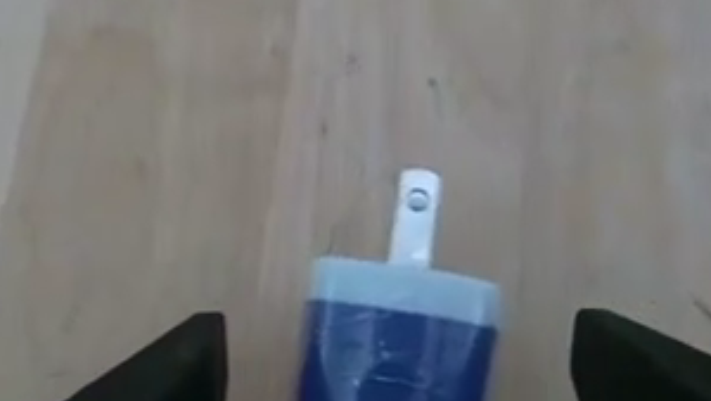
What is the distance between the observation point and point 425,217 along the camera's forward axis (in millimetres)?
139

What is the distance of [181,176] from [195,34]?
0.094ft

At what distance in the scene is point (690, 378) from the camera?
0.082m

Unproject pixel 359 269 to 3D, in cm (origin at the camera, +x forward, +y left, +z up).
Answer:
(10.6, 0.0, -0.9)

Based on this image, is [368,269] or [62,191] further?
[62,191]

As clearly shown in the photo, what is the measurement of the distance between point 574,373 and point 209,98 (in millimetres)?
81

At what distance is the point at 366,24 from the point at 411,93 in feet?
0.055

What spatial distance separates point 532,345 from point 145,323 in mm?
68

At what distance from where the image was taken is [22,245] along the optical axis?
0.133m

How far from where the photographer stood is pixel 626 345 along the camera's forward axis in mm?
91

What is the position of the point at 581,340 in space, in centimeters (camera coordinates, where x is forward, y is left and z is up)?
(10.5, -3.1, -1.9)

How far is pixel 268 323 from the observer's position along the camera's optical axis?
133mm

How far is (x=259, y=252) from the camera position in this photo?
13.7 cm

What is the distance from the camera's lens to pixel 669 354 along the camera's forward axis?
88mm

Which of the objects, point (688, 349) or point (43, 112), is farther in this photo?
point (43, 112)

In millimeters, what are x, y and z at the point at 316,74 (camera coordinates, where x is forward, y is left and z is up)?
(147, 8, 24)

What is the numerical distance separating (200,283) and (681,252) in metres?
0.088

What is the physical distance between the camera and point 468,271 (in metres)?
0.139

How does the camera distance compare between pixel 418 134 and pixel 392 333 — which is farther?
pixel 418 134

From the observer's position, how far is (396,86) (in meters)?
0.147

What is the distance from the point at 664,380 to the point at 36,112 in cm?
11.4
